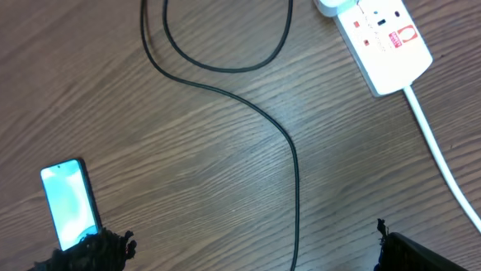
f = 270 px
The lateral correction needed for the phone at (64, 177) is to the left.
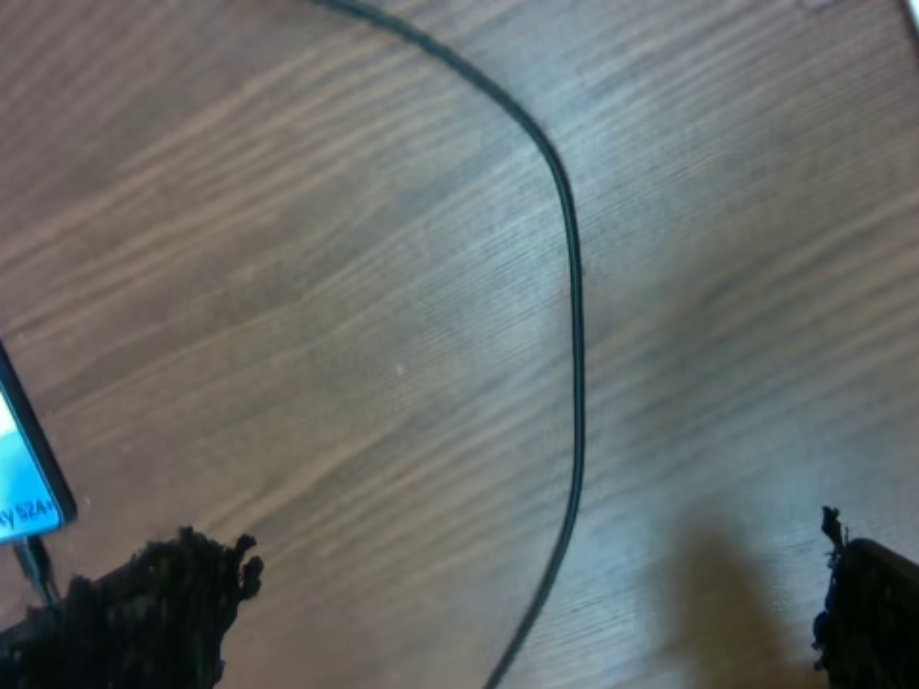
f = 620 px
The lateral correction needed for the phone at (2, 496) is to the left.
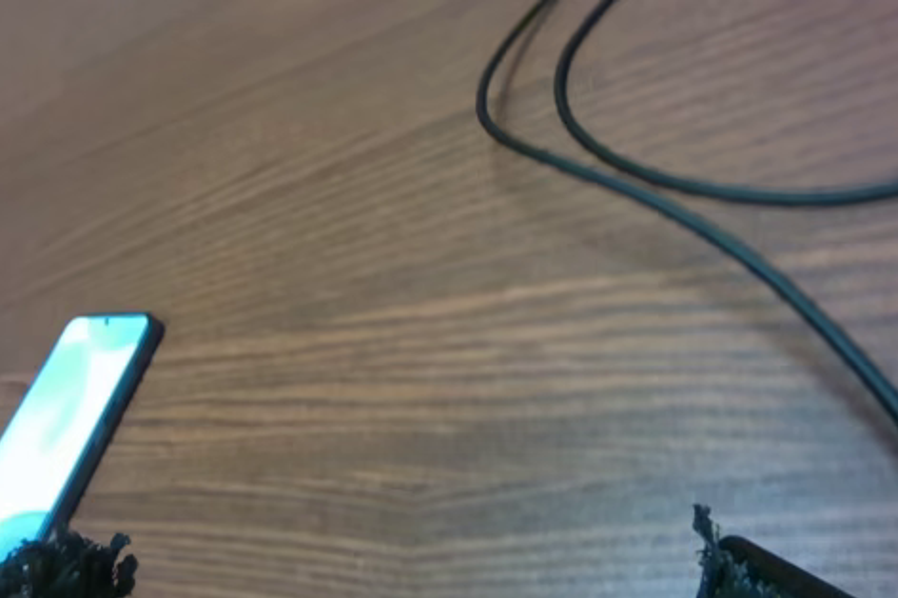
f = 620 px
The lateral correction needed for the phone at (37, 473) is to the left.
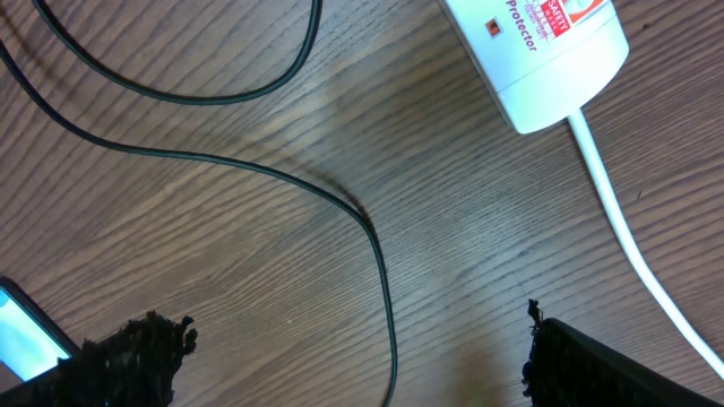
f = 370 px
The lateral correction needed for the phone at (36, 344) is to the left.
